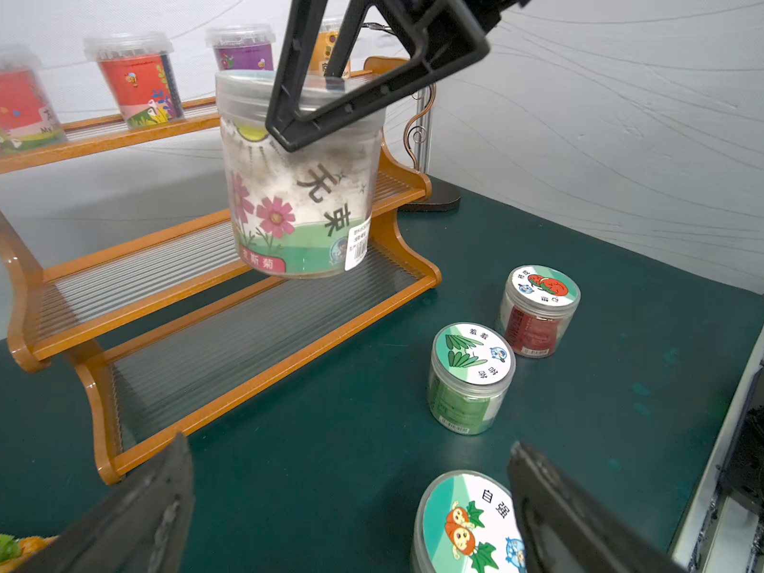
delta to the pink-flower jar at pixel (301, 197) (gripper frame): Left by 3 cm; up by 5 cm; forward by 11 cm.
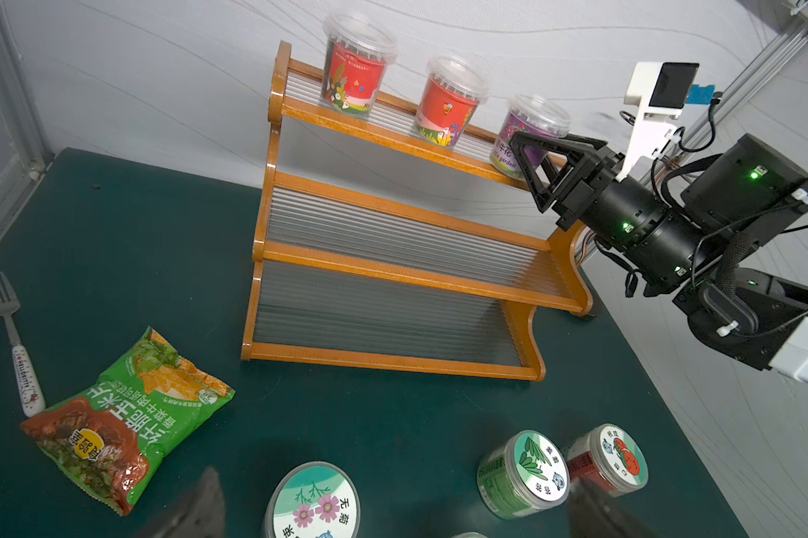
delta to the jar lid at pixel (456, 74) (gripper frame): Right by 6 cm; up by 12 cm; forward by 34 cm.
